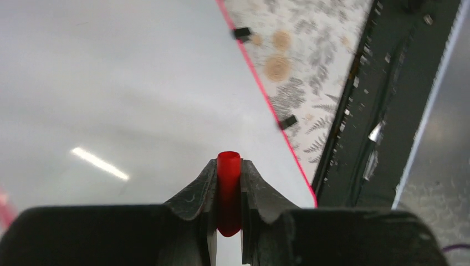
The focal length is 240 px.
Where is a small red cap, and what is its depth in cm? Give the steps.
Pixel: (228, 191)
Endpoints: (229, 151), (229, 236)
Span in pixels = 236 - 151 = 85 px
True span: about 4.1 cm
Depth = focal length * true span / span in pixels = 240 * 4.1 / 85 = 11.6 cm
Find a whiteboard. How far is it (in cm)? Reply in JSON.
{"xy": [138, 83], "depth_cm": 23.6}
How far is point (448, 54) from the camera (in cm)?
36.6
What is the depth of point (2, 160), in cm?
15.2
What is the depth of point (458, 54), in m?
0.366
